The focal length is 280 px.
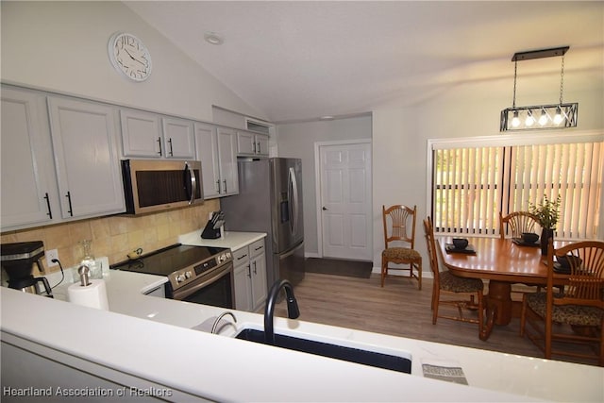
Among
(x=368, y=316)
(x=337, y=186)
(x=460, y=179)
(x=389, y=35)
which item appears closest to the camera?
(x=389, y=35)

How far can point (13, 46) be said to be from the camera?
155 cm

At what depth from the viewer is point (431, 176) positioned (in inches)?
152

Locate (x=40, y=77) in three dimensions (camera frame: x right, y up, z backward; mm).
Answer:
(-1550, 732, -1649)

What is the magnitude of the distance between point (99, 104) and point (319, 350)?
6.80 ft

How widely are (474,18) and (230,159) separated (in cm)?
259

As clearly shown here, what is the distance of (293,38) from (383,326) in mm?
2917

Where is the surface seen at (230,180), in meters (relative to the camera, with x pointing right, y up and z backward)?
(-0.82, 0.24, -3.22)

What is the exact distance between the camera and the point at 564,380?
862 millimetres

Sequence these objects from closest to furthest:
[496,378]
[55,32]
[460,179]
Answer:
[496,378] → [55,32] → [460,179]

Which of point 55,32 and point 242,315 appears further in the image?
point 55,32

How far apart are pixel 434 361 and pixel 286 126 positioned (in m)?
4.45

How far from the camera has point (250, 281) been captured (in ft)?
9.93

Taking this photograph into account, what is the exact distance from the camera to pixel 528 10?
205 cm

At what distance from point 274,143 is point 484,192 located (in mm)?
3281

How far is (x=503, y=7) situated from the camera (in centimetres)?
203

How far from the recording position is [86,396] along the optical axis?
31.9 inches

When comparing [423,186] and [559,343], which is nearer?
[559,343]

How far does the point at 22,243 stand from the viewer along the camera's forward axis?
63.2 inches

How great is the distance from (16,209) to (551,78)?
4838mm

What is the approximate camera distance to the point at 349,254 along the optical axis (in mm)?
4941

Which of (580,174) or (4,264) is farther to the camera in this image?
(580,174)

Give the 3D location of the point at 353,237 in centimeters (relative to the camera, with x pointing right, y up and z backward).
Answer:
(90, -63, -487)
